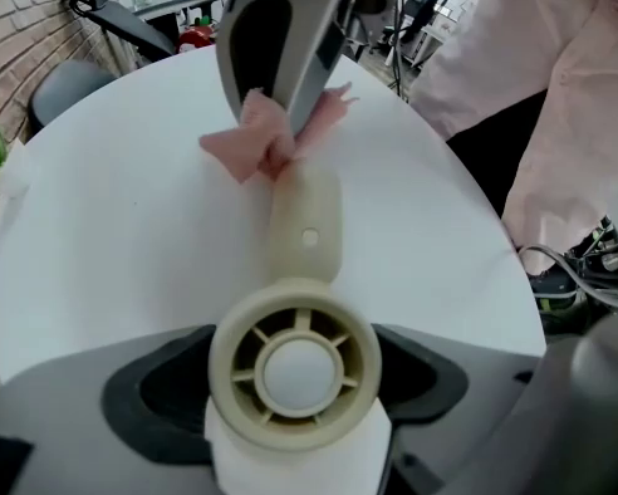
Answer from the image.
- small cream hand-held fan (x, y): (293, 368)
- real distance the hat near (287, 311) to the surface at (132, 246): No hat in view.
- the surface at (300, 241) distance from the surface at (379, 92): 0.25 m.
